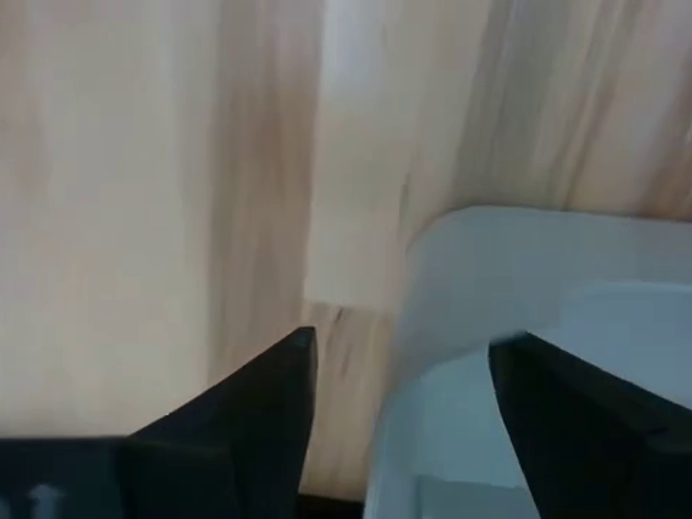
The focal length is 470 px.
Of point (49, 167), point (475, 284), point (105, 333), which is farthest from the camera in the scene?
point (105, 333)

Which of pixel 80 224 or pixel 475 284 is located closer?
pixel 475 284

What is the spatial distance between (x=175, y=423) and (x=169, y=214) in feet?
0.373

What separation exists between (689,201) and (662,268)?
3.2 cm

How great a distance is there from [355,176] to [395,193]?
0.014m

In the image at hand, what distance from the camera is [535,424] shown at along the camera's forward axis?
8.2 centimetres

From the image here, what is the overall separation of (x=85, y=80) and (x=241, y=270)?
0.078 metres

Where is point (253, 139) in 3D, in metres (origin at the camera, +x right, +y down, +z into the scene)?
(-0.029, -0.038, 0.150)

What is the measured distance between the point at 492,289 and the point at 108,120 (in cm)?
13.0

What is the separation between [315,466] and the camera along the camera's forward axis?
0.675 feet

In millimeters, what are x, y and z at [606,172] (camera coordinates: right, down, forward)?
(80, -27, 141)

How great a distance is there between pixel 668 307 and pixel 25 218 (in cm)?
22.8

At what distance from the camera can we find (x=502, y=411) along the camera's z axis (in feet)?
0.315

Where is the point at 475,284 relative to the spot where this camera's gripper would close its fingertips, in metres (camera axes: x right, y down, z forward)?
(0.022, -0.013, 0.017)

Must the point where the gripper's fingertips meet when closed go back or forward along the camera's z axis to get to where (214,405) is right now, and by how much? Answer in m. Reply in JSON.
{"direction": "back", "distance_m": 0.041}

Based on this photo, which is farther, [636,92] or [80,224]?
[80,224]

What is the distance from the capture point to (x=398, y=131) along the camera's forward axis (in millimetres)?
143

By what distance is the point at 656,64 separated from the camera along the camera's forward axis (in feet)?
0.420

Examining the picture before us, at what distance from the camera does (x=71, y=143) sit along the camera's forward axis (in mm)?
157

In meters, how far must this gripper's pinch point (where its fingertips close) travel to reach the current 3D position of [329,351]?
0.075

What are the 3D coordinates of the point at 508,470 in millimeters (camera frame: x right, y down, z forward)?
(67, 88, 190)

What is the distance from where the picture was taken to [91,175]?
0.161m

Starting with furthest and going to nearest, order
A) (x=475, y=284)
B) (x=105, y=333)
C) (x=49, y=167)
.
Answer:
(x=105, y=333)
(x=49, y=167)
(x=475, y=284)

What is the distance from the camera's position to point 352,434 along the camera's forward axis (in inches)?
7.71

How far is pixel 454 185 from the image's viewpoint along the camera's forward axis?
148 millimetres

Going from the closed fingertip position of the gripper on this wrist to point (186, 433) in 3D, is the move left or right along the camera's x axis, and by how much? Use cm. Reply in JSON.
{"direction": "left", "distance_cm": 3.3}
